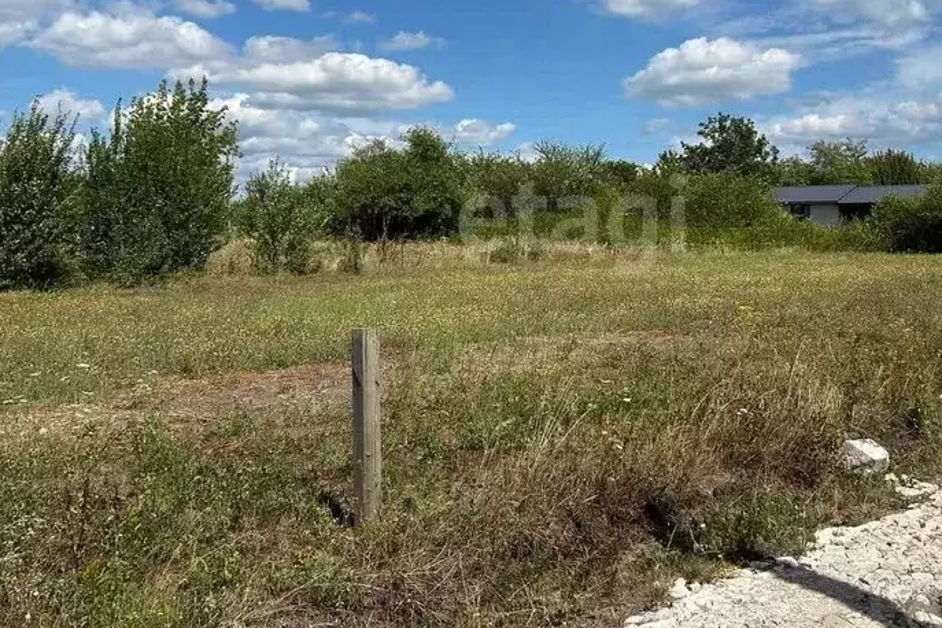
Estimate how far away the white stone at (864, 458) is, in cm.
584.0
